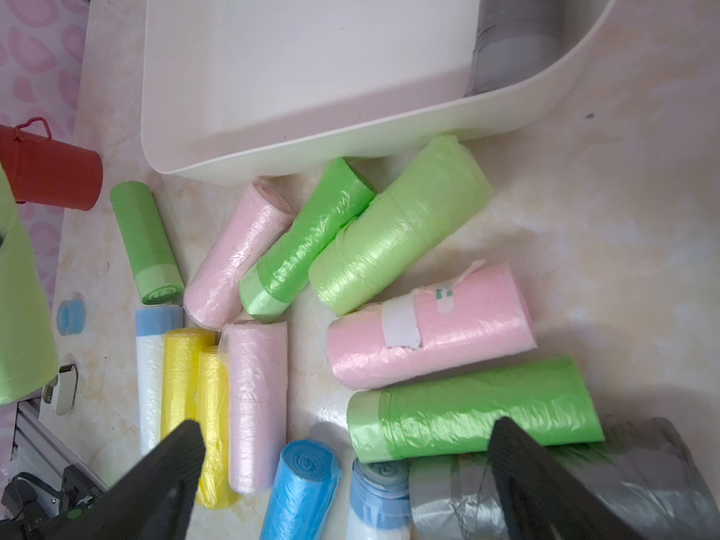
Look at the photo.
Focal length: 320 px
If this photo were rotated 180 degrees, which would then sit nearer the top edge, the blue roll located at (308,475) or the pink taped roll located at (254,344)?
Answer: the blue roll
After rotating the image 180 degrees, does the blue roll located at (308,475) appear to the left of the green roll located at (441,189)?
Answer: no
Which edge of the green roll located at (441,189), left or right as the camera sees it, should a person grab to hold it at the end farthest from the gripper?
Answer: right
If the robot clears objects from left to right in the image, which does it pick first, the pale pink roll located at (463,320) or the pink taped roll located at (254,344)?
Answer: the pink taped roll
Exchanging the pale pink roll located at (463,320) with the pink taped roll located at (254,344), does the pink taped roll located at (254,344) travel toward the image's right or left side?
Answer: right
